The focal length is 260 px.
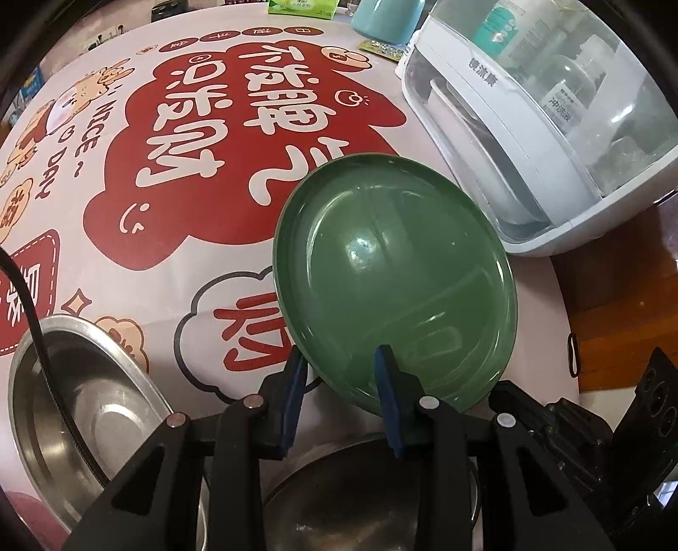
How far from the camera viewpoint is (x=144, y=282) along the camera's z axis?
129 mm

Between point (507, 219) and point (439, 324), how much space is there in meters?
0.107

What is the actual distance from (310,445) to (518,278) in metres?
0.220

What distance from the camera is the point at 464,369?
0.460 ft

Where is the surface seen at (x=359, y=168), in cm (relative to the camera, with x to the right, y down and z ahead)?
(1.4, -7.6, 15.4)

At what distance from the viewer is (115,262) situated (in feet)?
0.414

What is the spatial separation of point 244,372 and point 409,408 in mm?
94

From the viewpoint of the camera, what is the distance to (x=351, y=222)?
0.485 ft

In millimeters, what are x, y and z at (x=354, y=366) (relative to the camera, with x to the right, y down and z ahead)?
(9, 40, 129)

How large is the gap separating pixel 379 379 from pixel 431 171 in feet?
0.460

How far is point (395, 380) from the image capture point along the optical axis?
8.9cm

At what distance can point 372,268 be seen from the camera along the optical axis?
0.478 feet

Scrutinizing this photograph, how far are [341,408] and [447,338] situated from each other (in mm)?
75

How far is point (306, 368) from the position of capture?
11.1 centimetres

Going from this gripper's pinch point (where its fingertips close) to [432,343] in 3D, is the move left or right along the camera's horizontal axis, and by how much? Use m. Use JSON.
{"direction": "right", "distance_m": 0.055}

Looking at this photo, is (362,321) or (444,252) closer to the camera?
(362,321)

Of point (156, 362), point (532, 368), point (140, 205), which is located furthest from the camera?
point (532, 368)

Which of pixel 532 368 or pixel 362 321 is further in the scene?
pixel 532 368

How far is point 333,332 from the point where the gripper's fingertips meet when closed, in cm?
1.2

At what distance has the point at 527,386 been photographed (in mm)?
173

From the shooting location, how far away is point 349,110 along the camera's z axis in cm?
20.9

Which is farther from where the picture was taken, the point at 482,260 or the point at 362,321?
the point at 482,260

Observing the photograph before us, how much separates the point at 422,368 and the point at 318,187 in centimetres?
11.9

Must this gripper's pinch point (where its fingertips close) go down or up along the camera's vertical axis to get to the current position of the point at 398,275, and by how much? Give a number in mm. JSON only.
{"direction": "up", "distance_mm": 42}

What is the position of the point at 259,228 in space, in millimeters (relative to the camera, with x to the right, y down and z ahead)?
(-49, -37, 156)

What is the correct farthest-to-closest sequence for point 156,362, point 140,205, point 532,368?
point 532,368
point 140,205
point 156,362

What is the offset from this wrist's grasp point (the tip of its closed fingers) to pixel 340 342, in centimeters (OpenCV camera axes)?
(0.2, -0.6, 0.1)
